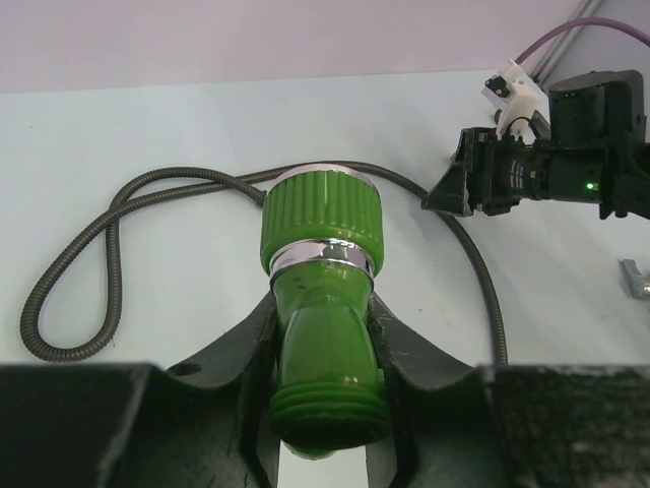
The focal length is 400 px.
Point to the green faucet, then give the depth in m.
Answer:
(323,234), 0.106 m

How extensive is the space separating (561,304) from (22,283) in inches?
24.89

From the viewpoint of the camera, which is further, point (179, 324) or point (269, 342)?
point (179, 324)

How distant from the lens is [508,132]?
0.435 m

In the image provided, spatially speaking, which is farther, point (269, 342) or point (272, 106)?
point (272, 106)

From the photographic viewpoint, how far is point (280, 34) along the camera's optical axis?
60.0 cm

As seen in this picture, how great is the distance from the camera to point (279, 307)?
0.346 feet

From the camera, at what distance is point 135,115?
0.549m

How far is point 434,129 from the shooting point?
67.7cm

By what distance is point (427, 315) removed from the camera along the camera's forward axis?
474 millimetres

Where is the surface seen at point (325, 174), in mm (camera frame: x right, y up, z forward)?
(-1, 21, 115)

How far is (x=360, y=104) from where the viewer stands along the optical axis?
0.671 metres

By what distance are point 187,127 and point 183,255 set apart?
21.3cm

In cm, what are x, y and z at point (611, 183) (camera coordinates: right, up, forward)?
(25.7, 5.8, 35.6)

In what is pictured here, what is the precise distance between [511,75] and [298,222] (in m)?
0.424

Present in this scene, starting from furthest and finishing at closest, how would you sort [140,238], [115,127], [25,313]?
[115,127] → [140,238] → [25,313]

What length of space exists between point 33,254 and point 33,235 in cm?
2.5

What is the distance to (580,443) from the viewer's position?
3.0 centimetres
